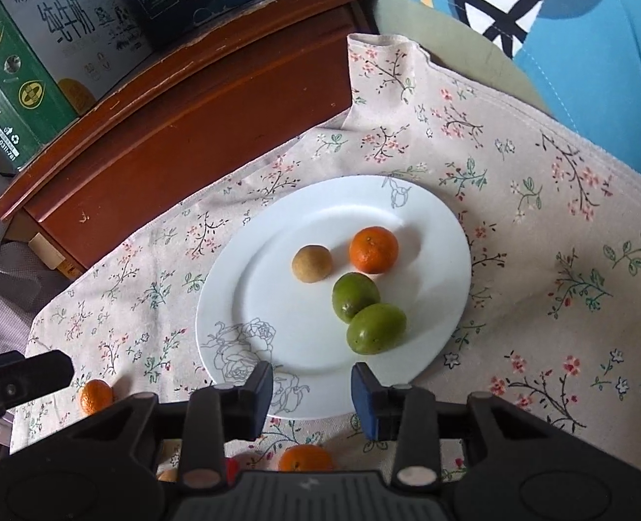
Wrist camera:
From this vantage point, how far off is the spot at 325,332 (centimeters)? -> 23.9 centimeters from the camera.
